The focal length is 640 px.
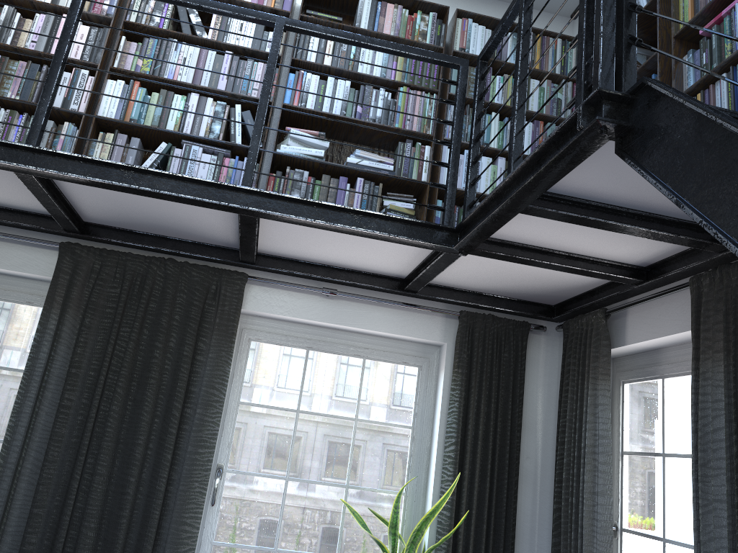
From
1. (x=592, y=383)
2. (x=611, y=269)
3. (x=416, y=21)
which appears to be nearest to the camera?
(x=611, y=269)

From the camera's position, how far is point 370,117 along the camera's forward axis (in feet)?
11.6

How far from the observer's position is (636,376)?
3.05m

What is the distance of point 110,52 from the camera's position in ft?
11.2

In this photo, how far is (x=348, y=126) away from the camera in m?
3.55

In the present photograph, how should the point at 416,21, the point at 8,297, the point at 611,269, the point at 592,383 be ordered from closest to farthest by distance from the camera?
1. the point at 611,269
2. the point at 592,383
3. the point at 8,297
4. the point at 416,21

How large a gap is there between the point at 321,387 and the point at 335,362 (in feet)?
0.51

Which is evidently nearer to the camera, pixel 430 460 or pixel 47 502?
pixel 47 502

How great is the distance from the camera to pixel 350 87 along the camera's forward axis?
3.70 meters

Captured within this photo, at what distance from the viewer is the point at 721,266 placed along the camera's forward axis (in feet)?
7.48

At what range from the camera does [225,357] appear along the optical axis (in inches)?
126

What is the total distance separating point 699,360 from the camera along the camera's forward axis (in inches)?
91.4

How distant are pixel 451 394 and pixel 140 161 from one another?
204 cm

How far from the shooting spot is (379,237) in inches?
104

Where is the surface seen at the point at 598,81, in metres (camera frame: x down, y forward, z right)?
(-0.44, 1.65, 0.59)

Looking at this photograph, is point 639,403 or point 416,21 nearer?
point 639,403

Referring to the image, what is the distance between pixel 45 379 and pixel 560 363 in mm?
2656

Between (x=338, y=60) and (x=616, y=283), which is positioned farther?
(x=338, y=60)

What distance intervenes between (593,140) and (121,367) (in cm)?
241

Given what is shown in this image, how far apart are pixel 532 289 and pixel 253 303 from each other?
147 cm

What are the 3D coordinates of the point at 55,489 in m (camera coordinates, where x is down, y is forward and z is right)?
(1.08, 2.90, -1.42)

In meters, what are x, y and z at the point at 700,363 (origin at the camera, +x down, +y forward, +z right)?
(0.40, 2.27, 1.18)

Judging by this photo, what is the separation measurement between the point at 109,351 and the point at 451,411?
1.74m
